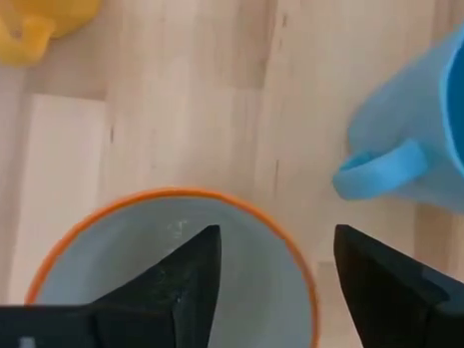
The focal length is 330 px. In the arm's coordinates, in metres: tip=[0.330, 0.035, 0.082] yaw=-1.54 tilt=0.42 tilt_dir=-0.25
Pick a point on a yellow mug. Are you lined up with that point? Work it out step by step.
Yellow mug: pixel (8, 26)
Going straight down, the gripper lands at: (248, 219)
Offset right in the picture ≈ -0.099 m
Offset up in the picture ≈ 0.076 m
Picture right, in the arm's axes = (cos(yaw), sin(yaw)) = (cos(-1.54), sin(-1.54)) = (0.031, -1.000)
Picture up, in the arm's axes = (-sin(yaw), cos(yaw)) = (1.000, 0.031)
Move = offset right × picture right + offset up × picture up = -0.099 × (0.031, -1.000) + 0.076 × (1.000, 0.031) = (0.073, 0.101) m
Target = tip + move = (0.330, 0.035) + (0.073, 0.101) = (0.403, 0.136) m
Length of the move = √(0.073² + 0.101²) = 0.125 m
Lined up (within 0.02 m)? 0.125 ≥ 0.02, so no
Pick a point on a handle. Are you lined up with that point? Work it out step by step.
Handle: pixel (369, 175)
Going straight down, the gripper lands at: (248, 219)
Offset right in the picture ≈ 0.041 m
Offset up in the picture ≈ 0.023 m
Picture right, in the arm's axes = (cos(yaw), sin(yaw)) = (cos(-1.54), sin(-1.54)) = (0.031, -1.000)
Picture up, in the arm's axes = (-sin(yaw), cos(yaw)) = (1.000, 0.031)
Move = offset right × picture right + offset up × picture up = 0.041 × (0.031, -1.000) + 0.023 × (1.000, 0.031) = (0.024, -0.040) m
Target = tip + move = (0.330, 0.035) + (0.024, -0.040) = (0.354, -0.005) m
Length of the move = √(0.024² + (-0.040)²) = 0.047 m
Lined up (within 0.02 m)? 0.047 ≥ 0.02, so no
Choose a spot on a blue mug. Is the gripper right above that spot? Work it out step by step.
Blue mug: pixel (460, 130)
Going straight down, the gripper lands at: (248, 219)
Offset right in the picture ≈ 0.130 m
Offset up in the picture ≈ 0.056 m
Picture right, in the arm's axes = (cos(yaw), sin(yaw)) = (cos(-1.54), sin(-1.54)) = (0.031, -1.000)
Picture up, in the arm's axes = (-sin(yaw), cos(yaw)) = (1.000, 0.031)
Move = offset right × picture right + offset up × picture up = 0.130 × (0.031, -1.000) + 0.056 × (1.000, 0.031) = (0.060, -0.128) m
Target = tip + move = (0.330, 0.035) + (0.060, -0.128) = (0.390, -0.093) m
Length of the move = √(0.060² + (-0.128)²) = 0.141 m
Lined up (within 0.02 m)? 0.141 ≥ 0.02, so no
